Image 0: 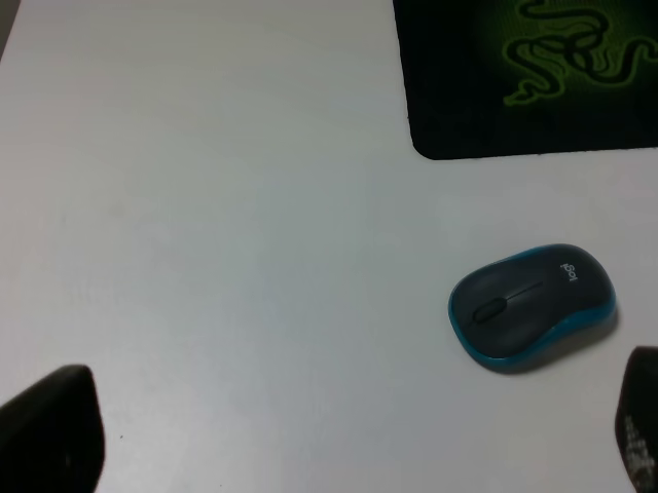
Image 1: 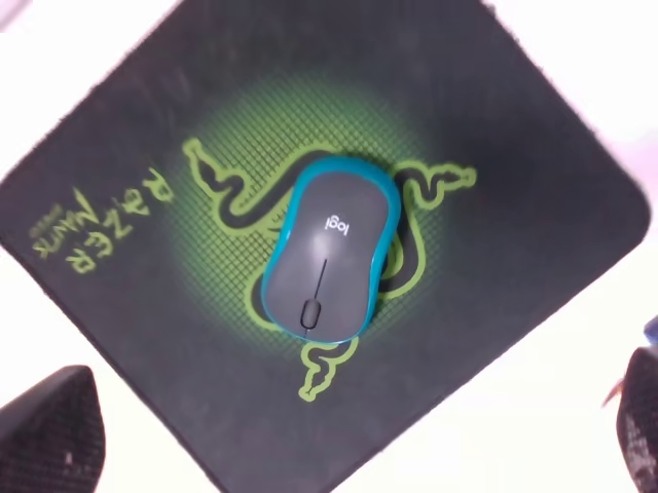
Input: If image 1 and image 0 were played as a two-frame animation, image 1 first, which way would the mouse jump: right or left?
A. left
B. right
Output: B
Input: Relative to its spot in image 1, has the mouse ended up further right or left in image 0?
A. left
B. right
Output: B
